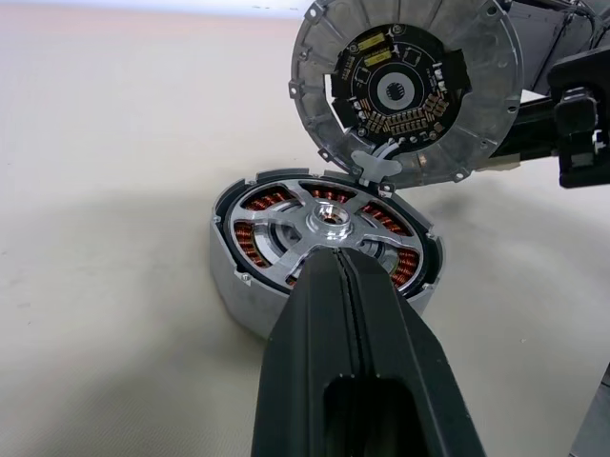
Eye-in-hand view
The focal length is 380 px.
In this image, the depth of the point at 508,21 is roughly 12.3 centimeters.
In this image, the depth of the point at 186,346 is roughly 13.0 centimeters.
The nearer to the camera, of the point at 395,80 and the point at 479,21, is the point at 479,21.
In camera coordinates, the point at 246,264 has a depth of 12.9 centimeters.
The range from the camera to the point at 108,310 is 13.5 centimeters.
